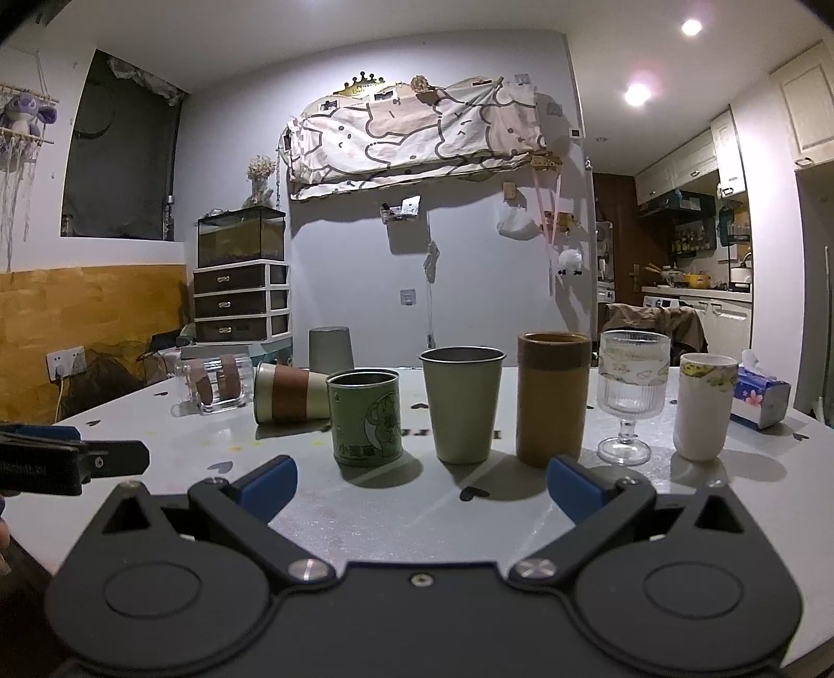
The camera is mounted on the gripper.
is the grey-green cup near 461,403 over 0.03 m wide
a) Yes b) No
a) Yes
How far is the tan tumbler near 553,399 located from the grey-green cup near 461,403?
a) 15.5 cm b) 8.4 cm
b) 8.4 cm
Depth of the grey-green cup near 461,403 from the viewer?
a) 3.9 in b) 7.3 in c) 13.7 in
c) 13.7 in
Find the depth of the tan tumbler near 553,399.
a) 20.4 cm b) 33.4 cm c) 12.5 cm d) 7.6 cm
b) 33.4 cm
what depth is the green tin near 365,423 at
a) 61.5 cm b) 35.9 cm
b) 35.9 cm
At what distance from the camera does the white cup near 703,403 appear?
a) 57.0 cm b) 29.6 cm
b) 29.6 cm
